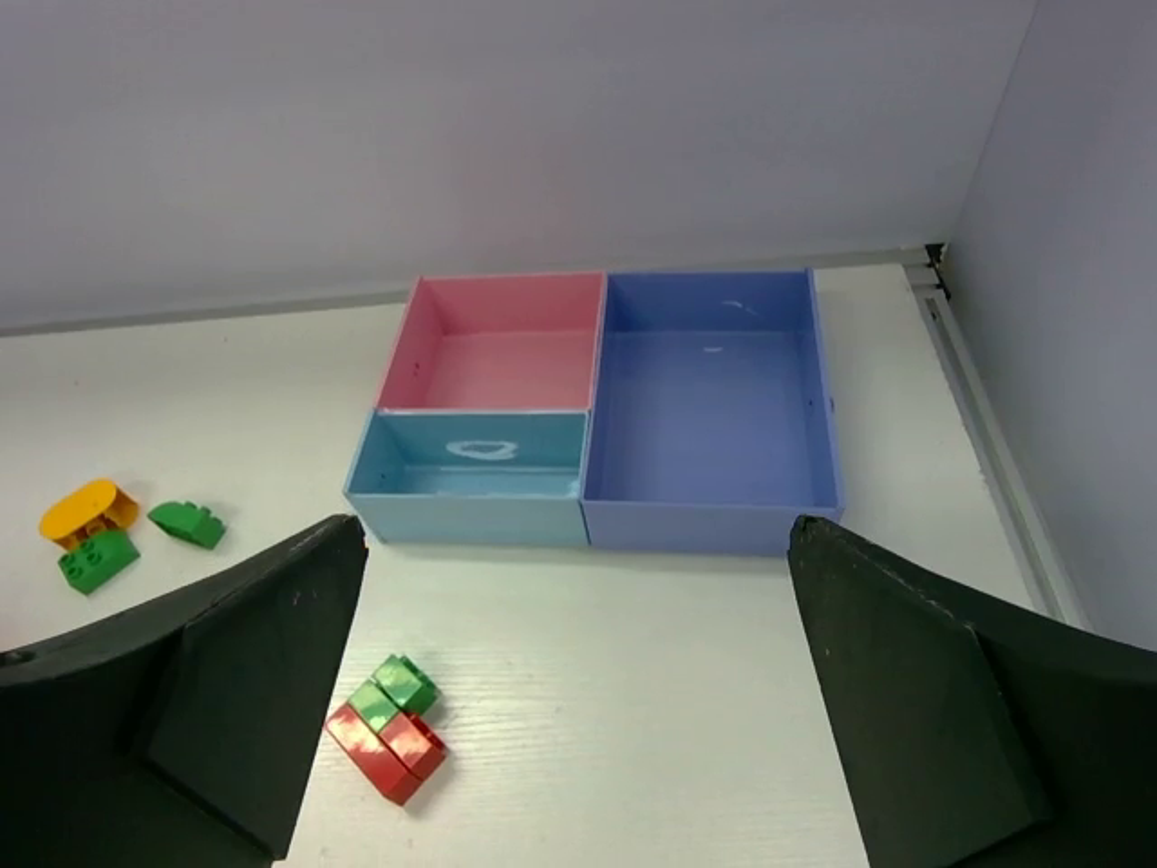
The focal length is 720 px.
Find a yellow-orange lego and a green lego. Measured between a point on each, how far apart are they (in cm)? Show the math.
Yellow-orange lego: pixel (98, 507), depth: about 56.4 cm
Green lego: pixel (105, 552), depth: about 55.2 cm
Gap across the image: about 3.7 cm
Depth gap = 56.4 - 55.2 = 1.2 cm
Distance = sqrt(gap across the image^2 + depth gap^2) = sqrt(3.7^2 + 1.2^2) = 3.9 cm
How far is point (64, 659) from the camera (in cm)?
7.5
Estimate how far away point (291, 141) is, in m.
0.623
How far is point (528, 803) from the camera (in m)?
0.426
